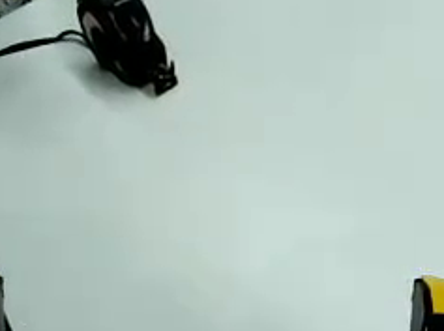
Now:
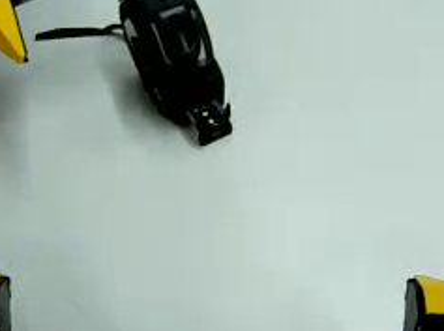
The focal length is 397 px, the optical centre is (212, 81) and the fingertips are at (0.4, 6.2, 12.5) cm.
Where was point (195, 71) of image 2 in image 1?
[143, 46]
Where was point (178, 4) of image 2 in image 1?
out of view
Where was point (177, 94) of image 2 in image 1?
[133, 63]
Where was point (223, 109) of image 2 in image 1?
[168, 68]
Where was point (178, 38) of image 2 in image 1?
[130, 19]
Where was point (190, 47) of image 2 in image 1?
[139, 24]
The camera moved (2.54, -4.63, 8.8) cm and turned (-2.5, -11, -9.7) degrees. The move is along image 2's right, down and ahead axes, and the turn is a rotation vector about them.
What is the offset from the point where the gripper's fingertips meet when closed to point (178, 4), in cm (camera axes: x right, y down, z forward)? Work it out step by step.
Match in image 1: out of view, so can't triangulate
Depth by eye ≈ 26.4 cm
Right of the camera = (x - centre x) · depth / focal length = (178 - 212) · 26.4 / 397 = -2.3 cm
Down from the camera = (y - centre y) · depth / focal length = (4 - 81) · 26.4 / 397 = -5.1 cm
From the fingertips = (right, down, depth) - fingertips = (-2.3, -5.1, 26.4) - (0.4, 6.2, 12.5) = (-2.7, -11.3, 13.9) cm
Would the fingertips close on that exact spot? no
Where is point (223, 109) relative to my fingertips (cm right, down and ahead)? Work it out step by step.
Match in image 1: (168, 68)
Lens distortion: small
Corrected for the turn = (168, 68) rotated by (2.5, 11, 9.7) degrees = (248, 50)
Shift in y = 50 - 109 = -59 px
Pixels from centre = 50 - 81 = -31 px
Depth = (focal length · move down - pixels from centre · move ahead) / shift = (397 · (-4.63) - (-31) · 8.8) / (-59) = (-1838.11 - (-272.8)) / (-59) = -1565.31 / (-59) = 26.5 cm
Right of the camera = (x - centre x) · depth / focal length = (223 - 212) · 26.5 / 397 = 0.7 cm
Down from the camera = (y - centre y) · depth / focal length = (109 - 81) · 26.5 / 397 = 1.9 cm
From the fingertips = (right, down, depth) - fingertips = (0.7, 1.9, 26.5) - (0.4, 6.2, 12.5) = (0.3, -4.3, 14.0) cm
Would the fingertips close on that exact spot? no
